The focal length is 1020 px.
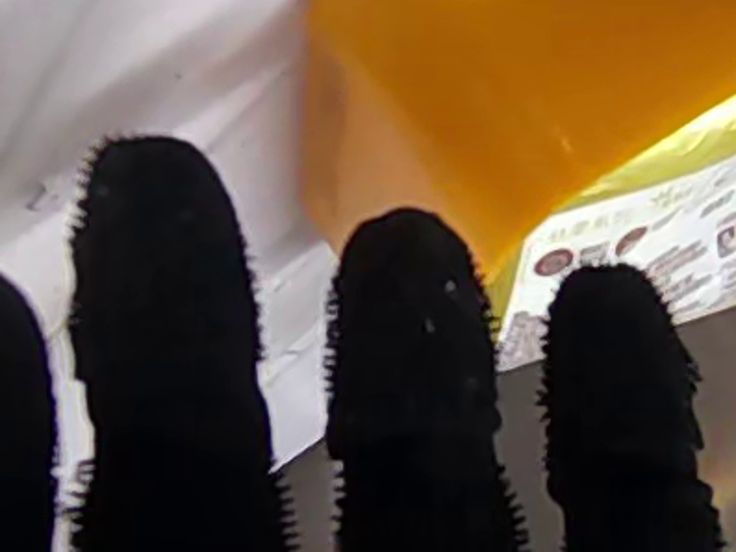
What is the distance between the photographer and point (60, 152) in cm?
17.6

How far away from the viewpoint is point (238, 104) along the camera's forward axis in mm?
198

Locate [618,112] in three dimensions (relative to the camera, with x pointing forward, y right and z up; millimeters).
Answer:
(160, 40, 26)

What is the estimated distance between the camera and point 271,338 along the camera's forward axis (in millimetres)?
345

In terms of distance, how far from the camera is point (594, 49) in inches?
6.49

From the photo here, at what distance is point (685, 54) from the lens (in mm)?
165

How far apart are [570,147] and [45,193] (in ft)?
0.302

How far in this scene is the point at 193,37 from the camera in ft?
0.559

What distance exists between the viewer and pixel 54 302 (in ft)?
0.724

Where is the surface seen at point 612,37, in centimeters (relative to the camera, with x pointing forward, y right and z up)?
(16.6, 4.0, 3.9)

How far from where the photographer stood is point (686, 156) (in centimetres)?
16.7

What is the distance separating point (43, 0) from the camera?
0.466 feet

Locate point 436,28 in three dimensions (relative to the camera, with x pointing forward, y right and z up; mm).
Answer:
(166, 11, 40)
